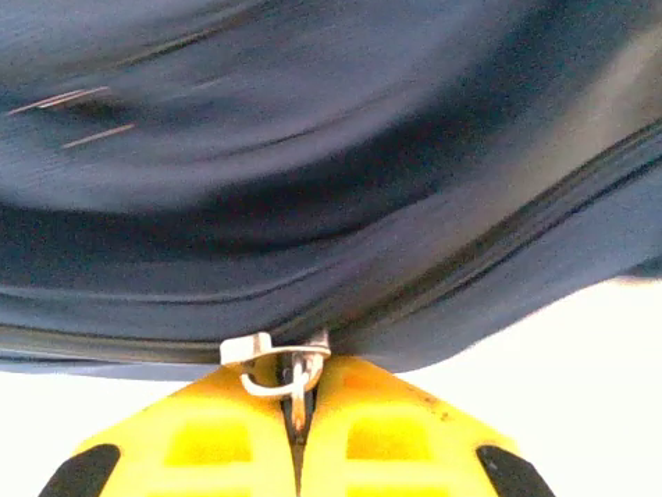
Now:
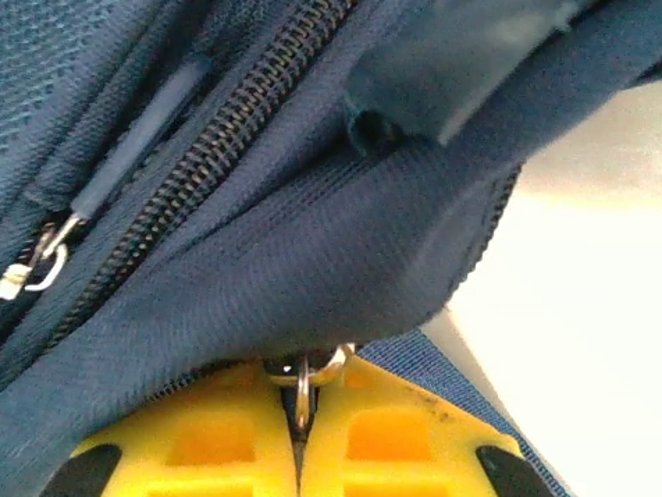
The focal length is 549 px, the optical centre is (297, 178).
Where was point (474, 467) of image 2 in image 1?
on the gripper
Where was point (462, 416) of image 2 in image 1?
on the gripper
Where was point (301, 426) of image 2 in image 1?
on the gripper
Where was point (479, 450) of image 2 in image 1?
on the gripper
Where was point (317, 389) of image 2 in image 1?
on the gripper
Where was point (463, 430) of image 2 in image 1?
on the gripper
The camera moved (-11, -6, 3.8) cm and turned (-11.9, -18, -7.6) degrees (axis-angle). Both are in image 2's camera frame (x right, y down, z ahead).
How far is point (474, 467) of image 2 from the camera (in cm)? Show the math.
Same point in image 1: it moves with the camera, so can't triangulate
Depth: about 5.9 cm
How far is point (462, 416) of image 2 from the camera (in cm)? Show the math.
Same point in image 1: it moves with the camera, so can't triangulate
Depth: about 6.9 cm
